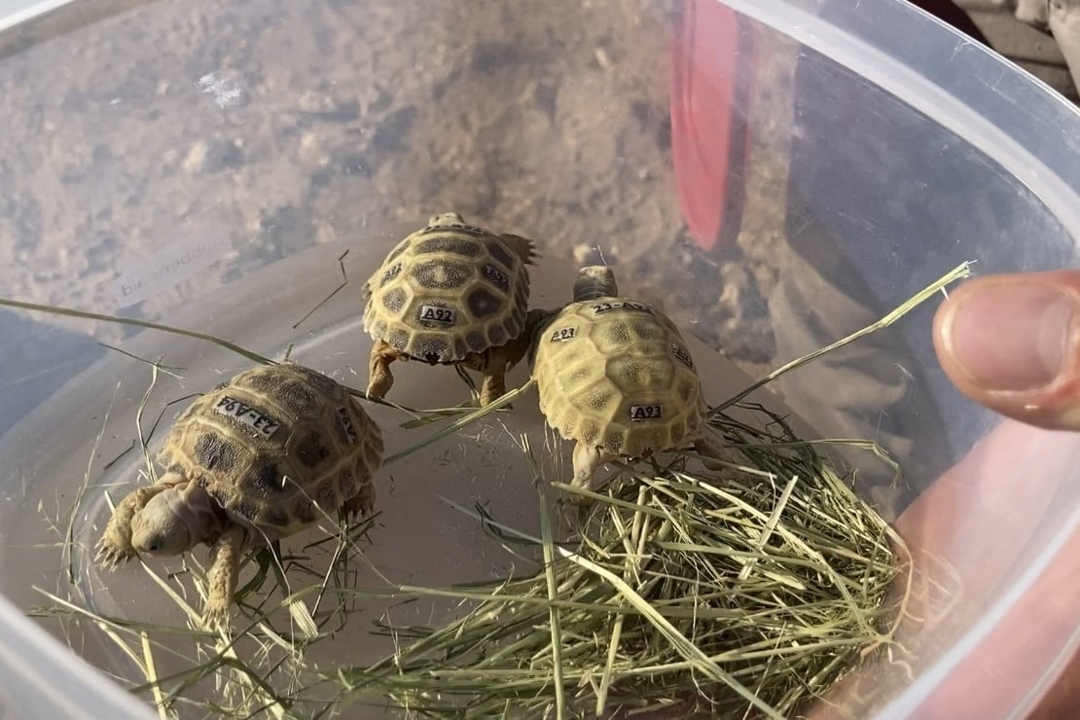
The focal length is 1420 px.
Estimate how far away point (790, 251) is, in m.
0.35
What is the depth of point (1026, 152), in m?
0.30
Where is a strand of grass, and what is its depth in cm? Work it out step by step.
Location: (855, 335)
Endpoints: (708, 414), (970, 270)
Apparent size = √((970 - 708)² + (414 - 270)²) = 299 px
Actual size ≈ 6.5 cm
Depth = focal length · actual size / apparent size = 1420 · 6.5 / 299 = 30.9 cm
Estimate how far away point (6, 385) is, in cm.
32.5
